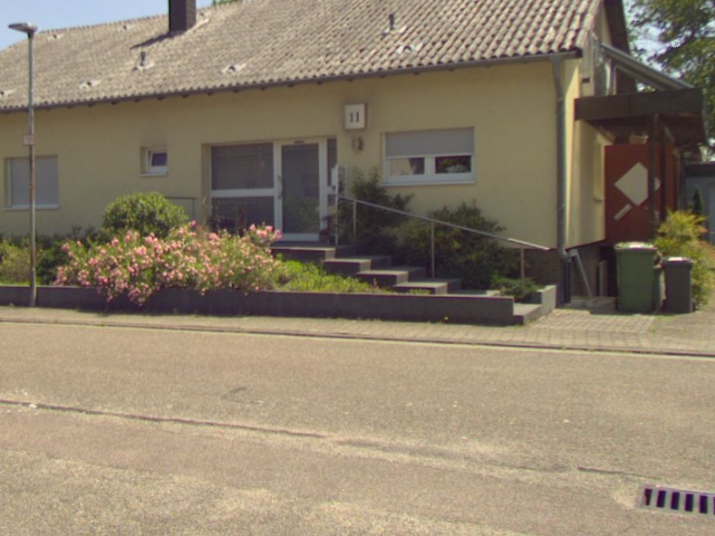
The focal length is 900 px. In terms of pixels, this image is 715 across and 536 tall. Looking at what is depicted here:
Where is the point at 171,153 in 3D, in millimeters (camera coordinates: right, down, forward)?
(-3854, -2324, 18642)

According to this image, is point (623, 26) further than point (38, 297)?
Yes

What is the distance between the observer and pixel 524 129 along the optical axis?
1639 cm

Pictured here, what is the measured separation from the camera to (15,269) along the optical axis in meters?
16.4

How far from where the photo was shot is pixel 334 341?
40.8 ft

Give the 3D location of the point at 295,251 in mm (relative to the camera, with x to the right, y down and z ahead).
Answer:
(-1232, -326, 18232)

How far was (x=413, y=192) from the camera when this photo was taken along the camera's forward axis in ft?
55.8

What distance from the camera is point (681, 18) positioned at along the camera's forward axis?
200 ft

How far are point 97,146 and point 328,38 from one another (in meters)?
5.60

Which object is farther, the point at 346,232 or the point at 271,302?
the point at 346,232

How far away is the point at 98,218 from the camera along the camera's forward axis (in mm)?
19346

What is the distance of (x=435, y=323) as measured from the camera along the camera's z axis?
1349cm

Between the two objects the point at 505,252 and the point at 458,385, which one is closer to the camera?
the point at 458,385

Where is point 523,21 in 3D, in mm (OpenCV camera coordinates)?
(3066, -4600, 18245)

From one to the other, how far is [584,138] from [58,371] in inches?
493

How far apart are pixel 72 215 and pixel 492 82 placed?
30.7ft

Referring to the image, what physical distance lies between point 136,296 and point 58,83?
380 inches

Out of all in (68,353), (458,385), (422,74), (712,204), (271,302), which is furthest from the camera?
(712,204)

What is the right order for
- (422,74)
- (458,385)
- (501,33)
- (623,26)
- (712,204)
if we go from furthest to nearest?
(712,204) > (623,26) > (501,33) > (422,74) > (458,385)

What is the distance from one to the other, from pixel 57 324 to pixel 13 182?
7.67m

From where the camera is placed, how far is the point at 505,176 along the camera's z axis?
1654 centimetres

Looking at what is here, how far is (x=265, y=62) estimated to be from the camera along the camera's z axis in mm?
19091

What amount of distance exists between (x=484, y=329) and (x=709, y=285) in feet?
15.5
